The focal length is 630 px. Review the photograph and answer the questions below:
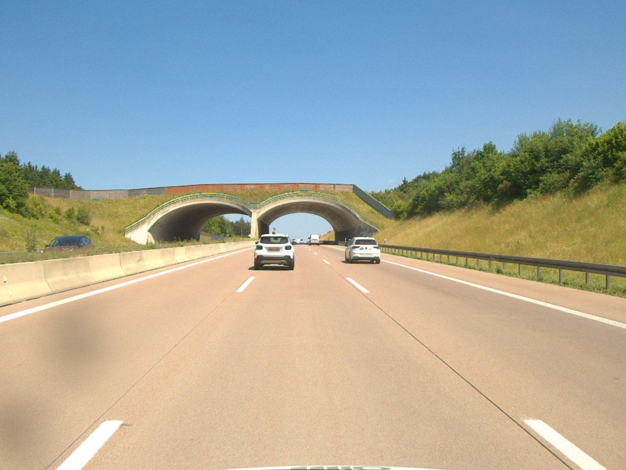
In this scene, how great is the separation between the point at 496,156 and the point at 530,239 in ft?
129

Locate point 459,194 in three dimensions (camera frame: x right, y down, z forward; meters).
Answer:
(17.11, -4.55, 73.79)

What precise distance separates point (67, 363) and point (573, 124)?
52401mm

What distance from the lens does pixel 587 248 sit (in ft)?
90.9

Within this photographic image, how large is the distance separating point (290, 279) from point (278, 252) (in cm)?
462

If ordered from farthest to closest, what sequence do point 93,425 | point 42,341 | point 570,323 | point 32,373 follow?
point 570,323
point 42,341
point 32,373
point 93,425

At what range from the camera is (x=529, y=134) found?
60698mm

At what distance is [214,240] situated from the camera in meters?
56.0

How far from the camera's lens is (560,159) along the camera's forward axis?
165 feet

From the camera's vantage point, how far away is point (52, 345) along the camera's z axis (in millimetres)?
8556

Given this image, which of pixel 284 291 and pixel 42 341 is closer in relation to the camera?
pixel 42 341

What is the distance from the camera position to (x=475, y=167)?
239ft

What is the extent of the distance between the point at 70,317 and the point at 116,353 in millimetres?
3852

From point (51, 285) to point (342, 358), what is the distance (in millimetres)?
10624

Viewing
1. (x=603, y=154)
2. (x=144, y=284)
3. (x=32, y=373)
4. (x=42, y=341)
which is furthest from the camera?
(x=603, y=154)

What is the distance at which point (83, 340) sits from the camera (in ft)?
29.5

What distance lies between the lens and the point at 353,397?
5.90 meters

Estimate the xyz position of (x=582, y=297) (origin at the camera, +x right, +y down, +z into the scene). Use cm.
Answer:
(679, 148, 1597)

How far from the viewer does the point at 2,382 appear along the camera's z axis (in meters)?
6.37

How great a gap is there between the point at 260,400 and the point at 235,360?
1.97 m

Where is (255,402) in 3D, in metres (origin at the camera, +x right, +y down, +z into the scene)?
(-0.52, 1.46, 5.75)

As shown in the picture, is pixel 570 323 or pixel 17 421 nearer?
pixel 17 421

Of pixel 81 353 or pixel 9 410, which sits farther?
pixel 81 353
